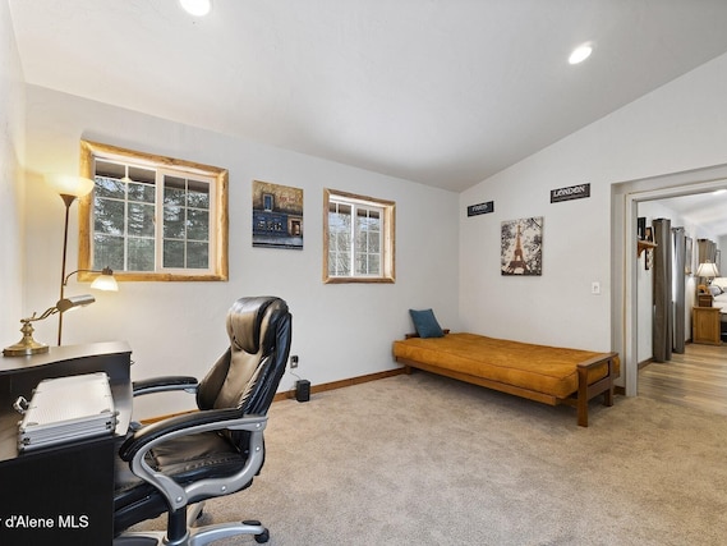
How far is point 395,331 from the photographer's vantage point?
14.8ft

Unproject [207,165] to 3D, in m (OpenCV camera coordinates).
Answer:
(-1.37, -0.95, 3.14)

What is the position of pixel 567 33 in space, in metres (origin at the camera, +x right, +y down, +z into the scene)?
(1.50, -1.75, 2.59)

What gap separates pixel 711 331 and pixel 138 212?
348 inches

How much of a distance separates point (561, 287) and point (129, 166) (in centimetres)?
448

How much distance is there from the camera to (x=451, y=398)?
3.62m

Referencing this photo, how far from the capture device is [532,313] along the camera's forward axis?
435 centimetres

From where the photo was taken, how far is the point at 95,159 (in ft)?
8.97

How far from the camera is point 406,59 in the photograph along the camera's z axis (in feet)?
8.65

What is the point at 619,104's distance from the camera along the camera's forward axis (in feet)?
11.7

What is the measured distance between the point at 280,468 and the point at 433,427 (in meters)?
1.28

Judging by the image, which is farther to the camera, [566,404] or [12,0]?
[566,404]

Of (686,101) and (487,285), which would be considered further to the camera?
(487,285)

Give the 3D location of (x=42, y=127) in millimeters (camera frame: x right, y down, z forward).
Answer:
(-2222, -1010, 2483)

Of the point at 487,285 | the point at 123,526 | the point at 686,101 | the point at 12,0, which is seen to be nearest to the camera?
the point at 123,526

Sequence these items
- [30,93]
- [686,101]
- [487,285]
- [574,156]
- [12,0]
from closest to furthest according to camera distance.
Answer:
[12,0]
[30,93]
[686,101]
[574,156]
[487,285]

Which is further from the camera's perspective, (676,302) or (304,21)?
(676,302)

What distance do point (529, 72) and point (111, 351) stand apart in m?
3.52

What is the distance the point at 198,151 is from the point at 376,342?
2751 mm

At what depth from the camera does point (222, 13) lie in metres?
2.12

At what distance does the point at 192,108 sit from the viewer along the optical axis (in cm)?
286

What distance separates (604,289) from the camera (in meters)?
3.72

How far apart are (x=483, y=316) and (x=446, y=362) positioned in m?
1.45
